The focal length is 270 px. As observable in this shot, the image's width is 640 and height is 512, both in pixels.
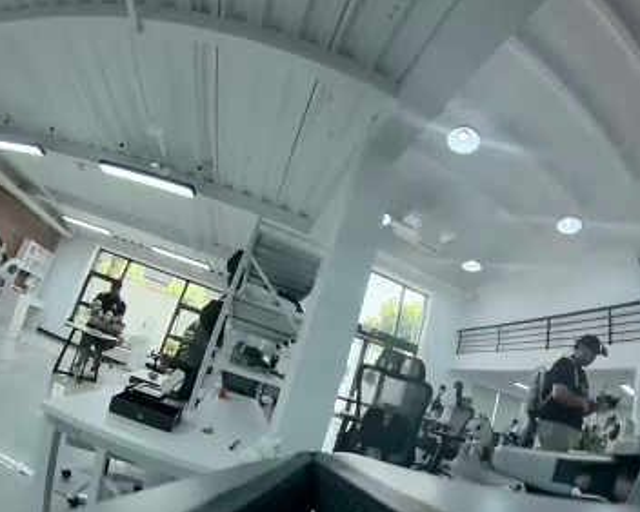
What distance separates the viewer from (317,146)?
2371 millimetres

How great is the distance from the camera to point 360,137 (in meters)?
2.164

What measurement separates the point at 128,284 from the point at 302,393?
4.948 metres

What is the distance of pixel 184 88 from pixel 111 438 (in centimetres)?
249.6

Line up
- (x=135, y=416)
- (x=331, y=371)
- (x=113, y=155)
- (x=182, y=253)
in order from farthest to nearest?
(x=182, y=253) → (x=113, y=155) → (x=331, y=371) → (x=135, y=416)

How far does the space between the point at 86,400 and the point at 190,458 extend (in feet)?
1.553

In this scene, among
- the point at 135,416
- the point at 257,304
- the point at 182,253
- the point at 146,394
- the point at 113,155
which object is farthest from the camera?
the point at 182,253

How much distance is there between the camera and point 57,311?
3989mm

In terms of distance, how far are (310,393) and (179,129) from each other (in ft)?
8.801

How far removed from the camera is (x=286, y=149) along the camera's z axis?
2.495m

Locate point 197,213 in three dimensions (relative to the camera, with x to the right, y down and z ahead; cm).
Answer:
(-183.5, -69.8, 401.4)

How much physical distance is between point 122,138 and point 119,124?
0.777ft

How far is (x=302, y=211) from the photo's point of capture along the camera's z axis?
10.850ft

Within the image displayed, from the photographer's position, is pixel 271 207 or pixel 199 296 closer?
pixel 271 207

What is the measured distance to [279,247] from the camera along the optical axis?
1839 mm

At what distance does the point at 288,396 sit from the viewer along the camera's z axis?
3.815 ft

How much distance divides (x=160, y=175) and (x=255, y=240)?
5.592ft

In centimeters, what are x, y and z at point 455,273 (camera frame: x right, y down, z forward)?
(352.5, 34.8, 685.0)

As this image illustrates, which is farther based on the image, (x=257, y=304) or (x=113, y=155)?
(x=113, y=155)

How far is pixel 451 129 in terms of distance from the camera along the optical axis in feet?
12.843

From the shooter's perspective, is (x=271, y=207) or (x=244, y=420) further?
(x=271, y=207)

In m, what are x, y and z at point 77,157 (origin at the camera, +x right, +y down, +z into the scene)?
(-2.973, -1.413, 2.784)

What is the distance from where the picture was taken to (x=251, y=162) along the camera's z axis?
275.4cm
